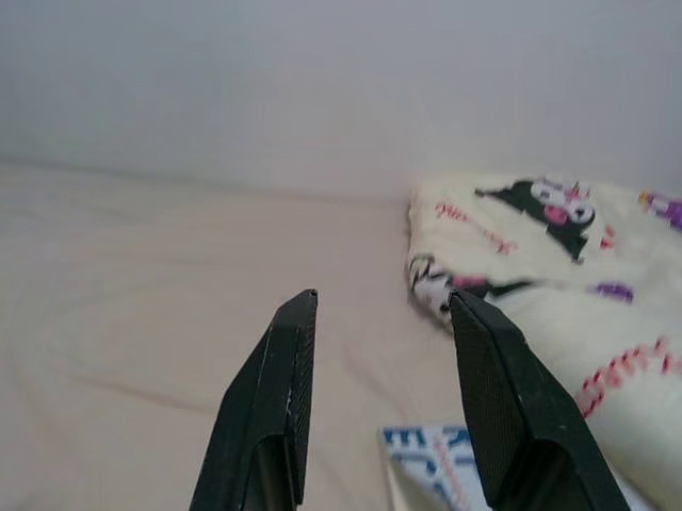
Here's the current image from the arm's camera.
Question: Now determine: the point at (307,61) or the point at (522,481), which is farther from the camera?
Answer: The point at (307,61).

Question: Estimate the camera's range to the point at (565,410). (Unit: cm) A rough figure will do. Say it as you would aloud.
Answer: Seven centimetres.

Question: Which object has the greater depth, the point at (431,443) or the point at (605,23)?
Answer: The point at (605,23).

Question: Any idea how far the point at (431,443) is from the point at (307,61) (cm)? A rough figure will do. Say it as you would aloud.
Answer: Seventy-three centimetres.

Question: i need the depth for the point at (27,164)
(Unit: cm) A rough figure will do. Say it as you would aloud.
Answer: One hundred centimetres.

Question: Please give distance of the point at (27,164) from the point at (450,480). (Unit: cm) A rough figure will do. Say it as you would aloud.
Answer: One hundred twelve centimetres.

